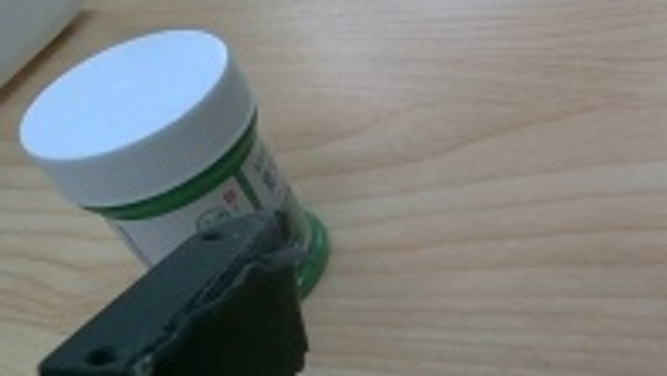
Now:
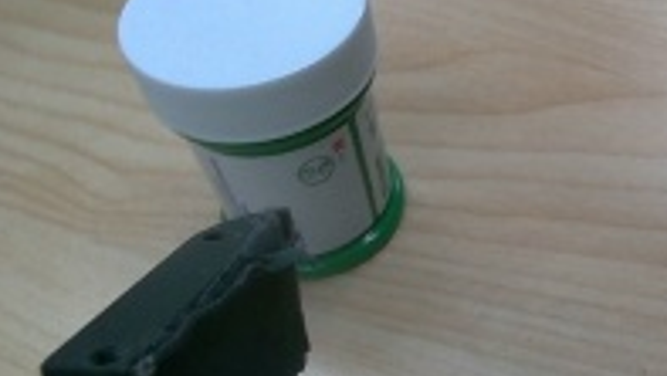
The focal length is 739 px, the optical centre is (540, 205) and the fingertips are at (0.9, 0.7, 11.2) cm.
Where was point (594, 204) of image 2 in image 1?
[503, 224]
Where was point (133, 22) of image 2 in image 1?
[34, 120]
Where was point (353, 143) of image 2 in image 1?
[245, 193]
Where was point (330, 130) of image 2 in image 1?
[218, 180]
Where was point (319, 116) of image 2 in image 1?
[203, 165]
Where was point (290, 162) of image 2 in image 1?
[187, 216]
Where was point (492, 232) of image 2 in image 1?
[408, 264]
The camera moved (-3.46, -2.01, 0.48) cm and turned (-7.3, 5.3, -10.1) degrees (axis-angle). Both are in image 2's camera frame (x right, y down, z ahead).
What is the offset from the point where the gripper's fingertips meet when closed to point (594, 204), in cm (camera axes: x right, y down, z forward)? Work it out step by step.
In image 1: (503, 224)
Lens distortion: small
With the camera's turn undone = (503, 224) rotated by (7.3, -5.3, 10.1) degrees = (439, 117)
Parallax in x = 439 - 594 = -155 px
Pixels from centre = 439 - 540 = -101 px
Depth = (focal length * move right - pixels from centre * move ahead) / parallax = (739 * (-3.46) - (-101) * 0.48) / (-155) = (-2556.94 - (-48.48)) / (-155) = -2508.46 / (-155) = 16.2 cm
Right of the camera = (x - centre x) * depth / focal length = (594 - 540) * 16.2 / 739 = 1.2 cm
Down from the camera = (y - centre y) * depth / focal length = (204 - 205) * 16.2 / 739 = 0.0 cm
From the fingertips = (right, down, depth) - fingertips = (1.2, 0.0, 16.2) - (0.9, 0.7, 11.2) = (0.3, -0.7, 5.0) cm
Between the fingers? no
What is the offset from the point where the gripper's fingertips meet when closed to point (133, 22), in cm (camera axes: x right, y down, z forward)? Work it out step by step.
In image 1: (34, 120)
Lens distortion: small
With the camera's turn undone = (34, 120) rotated by (7.3, -5.3, 10.1) degrees = (-58, -91)
Parallax in x = -58 - 133 = -191 px
Pixels from centre = -58 - 540 = -598 px
Depth = (focal length * move right - pixels from centre * move ahead) / parallax = (739 * (-3.46) - (-598) * 0.48) / (-191) = (-2556.94 - (-287.04)) / (-191) = -2269.9 / (-191) = 11.9 cm
Right of the camera = (x - centre x) * depth / focal length = (133 - 540) * 11.9 / 739 = -6.6 cm
Down from the camera = (y - centre y) * depth / focal length = (22 - 205) * 11.9 / 739 = -2.9 cm
From the fingertips = (right, down, depth) - fingertips = (-6.6, -2.9, 11.9) - (0.9, 0.7, 11.2) = (-7.5, -3.6, 0.7) cm
Between the fingers? no
